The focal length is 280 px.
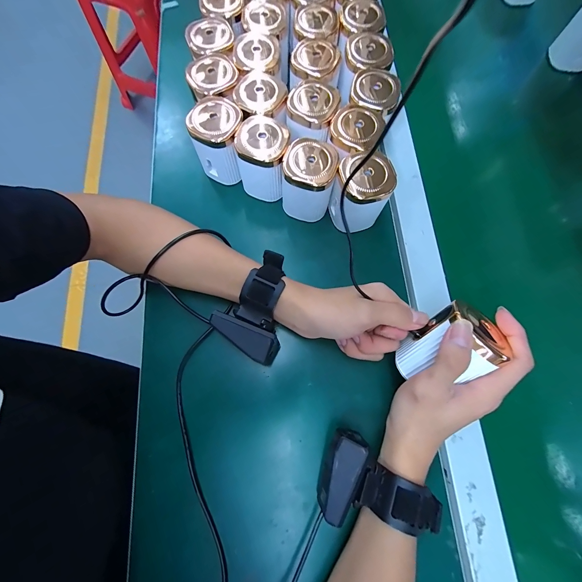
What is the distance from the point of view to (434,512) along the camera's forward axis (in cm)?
21.4

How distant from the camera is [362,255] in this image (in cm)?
34.4

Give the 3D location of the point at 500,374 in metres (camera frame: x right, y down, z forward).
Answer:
(0.163, 0.065, 0.216)

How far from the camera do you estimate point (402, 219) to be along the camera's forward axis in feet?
1.106

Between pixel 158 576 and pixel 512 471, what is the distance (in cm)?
75.4

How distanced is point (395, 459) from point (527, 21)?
0.714 metres

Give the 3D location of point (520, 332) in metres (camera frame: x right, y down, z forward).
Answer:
(0.185, 0.033, 0.223)

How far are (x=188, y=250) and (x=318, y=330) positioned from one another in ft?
0.474

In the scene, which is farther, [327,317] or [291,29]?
[291,29]

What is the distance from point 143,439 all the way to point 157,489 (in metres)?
0.051

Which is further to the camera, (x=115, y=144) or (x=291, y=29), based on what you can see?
(x=115, y=144)

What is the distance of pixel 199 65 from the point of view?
1.024ft

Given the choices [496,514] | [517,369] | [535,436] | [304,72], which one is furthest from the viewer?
[535,436]

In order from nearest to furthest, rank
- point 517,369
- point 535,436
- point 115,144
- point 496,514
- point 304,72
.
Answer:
point 517,369, point 496,514, point 304,72, point 535,436, point 115,144

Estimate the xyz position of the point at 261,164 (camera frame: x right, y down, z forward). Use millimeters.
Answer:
(-30, -130, 285)

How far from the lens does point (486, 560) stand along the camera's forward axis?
0.244 m

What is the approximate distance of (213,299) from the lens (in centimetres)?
30.1

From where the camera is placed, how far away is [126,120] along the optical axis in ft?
4.370

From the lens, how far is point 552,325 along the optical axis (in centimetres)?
61.5

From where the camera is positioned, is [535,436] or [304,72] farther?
[535,436]

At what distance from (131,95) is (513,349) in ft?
5.476

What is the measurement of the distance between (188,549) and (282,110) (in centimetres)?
45.7

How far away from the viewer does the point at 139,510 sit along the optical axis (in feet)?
0.894
